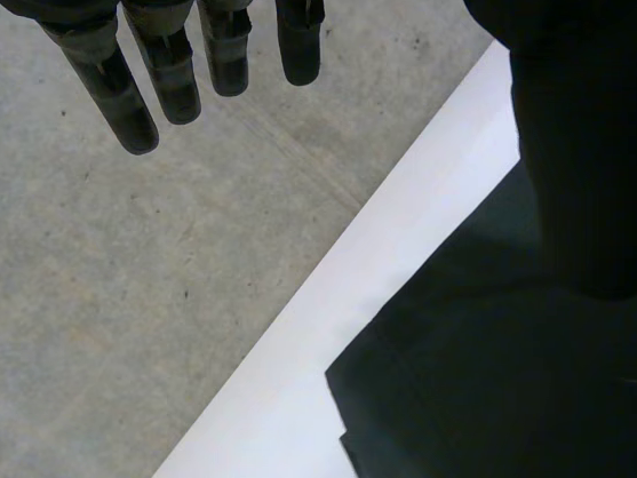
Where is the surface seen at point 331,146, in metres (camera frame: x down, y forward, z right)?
(-0.112, 0.551, 0.015)

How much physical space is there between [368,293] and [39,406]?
0.383 m

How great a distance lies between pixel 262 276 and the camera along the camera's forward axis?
0.532 metres

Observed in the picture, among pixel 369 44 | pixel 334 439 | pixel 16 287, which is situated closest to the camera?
pixel 334 439

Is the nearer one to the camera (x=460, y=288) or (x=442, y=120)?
(x=460, y=288)

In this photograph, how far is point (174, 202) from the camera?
50.3cm

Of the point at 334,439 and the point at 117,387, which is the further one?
the point at 117,387

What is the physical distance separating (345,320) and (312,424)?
9.5 cm

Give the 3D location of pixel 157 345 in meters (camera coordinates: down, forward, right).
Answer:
(0.121, 0.502, -0.183)

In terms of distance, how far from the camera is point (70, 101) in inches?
18.57

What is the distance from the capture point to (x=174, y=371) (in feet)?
1.664

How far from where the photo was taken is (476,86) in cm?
52.1

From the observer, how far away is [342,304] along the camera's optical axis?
0.388 meters

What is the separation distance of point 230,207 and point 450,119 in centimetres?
27.1

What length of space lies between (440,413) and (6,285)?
1.513ft

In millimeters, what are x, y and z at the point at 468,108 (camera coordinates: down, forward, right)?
(-141, 489, 162)

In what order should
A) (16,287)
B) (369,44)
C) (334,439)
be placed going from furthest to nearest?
1. (369,44)
2. (16,287)
3. (334,439)

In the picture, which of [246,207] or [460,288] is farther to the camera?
[246,207]

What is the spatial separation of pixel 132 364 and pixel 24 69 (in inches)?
13.01

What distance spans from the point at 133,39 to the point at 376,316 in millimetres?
398

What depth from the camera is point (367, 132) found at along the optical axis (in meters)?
0.563

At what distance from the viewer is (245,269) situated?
1.727 ft

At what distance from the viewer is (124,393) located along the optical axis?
19.43 inches
